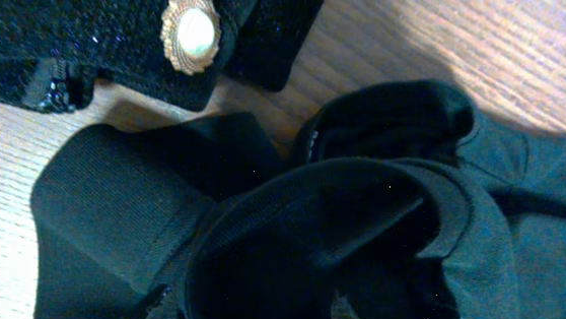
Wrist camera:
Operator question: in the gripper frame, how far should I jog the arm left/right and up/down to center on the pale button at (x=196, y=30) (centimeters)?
Left by 1.4 centimeters, then up by 7.0 centimeters.
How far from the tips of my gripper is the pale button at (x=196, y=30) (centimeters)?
8.0 centimeters.
